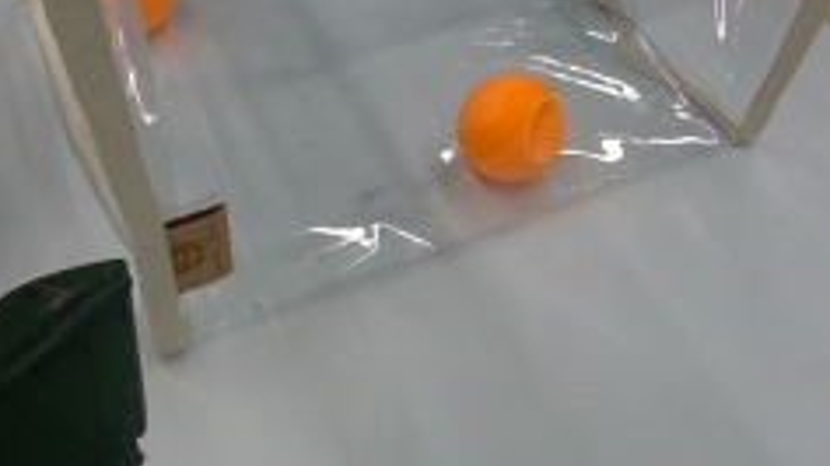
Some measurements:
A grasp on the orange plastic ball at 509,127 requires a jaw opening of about 0.039 meters.
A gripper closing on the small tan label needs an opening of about 0.015 meters.
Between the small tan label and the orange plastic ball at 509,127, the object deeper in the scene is the orange plastic ball.
